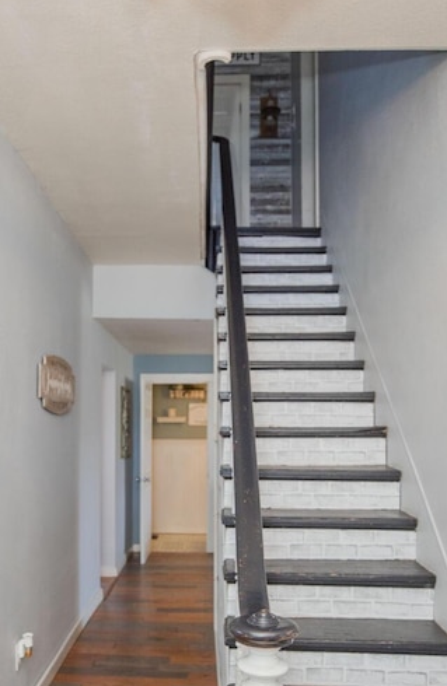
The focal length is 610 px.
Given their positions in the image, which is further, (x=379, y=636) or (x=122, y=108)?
(x=122, y=108)

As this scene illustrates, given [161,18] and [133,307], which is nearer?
[161,18]

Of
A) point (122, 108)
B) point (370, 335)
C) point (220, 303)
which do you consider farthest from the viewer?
point (220, 303)

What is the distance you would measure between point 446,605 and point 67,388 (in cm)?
228

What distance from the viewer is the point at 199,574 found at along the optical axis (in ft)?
18.2

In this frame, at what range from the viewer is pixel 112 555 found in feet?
17.6

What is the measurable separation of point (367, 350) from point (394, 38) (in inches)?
57.8

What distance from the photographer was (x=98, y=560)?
448 cm

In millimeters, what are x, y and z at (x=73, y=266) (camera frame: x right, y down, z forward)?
(-932, -440, 3828)

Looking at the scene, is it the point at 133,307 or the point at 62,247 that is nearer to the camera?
the point at 62,247

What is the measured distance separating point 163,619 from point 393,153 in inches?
128

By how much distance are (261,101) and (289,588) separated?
458 centimetres

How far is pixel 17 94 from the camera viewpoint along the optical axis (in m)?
2.27

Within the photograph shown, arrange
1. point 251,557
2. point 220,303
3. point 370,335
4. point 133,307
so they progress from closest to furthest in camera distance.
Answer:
point 251,557 < point 370,335 < point 220,303 < point 133,307

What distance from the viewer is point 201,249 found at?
13.7 ft

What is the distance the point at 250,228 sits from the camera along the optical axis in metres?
4.54

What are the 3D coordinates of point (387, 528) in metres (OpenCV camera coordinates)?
(0.64, 0.74, 2.33)

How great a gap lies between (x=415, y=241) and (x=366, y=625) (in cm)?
146

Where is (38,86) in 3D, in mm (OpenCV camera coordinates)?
(-636, -847, 2215)

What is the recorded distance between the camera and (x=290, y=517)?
2350mm

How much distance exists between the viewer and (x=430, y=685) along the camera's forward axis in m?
1.86

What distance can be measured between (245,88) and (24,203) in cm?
347

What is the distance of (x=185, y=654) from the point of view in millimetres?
3363
